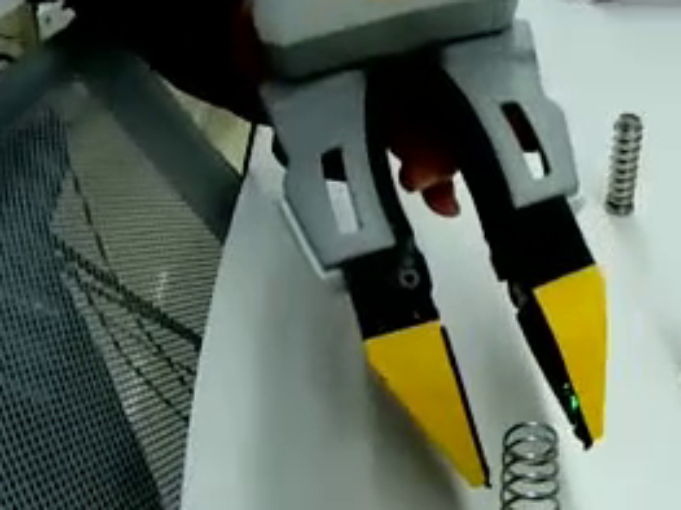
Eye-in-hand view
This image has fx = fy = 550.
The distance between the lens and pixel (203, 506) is 0.198 metres.
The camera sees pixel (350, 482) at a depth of 0.191 metres.
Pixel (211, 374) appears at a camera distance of 0.251 metres.
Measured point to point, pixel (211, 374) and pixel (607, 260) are 0.200 metres apart.
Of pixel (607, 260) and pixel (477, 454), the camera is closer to pixel (477, 454).
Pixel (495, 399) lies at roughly 0.202 metres from the camera.
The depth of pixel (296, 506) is 0.189 metres.
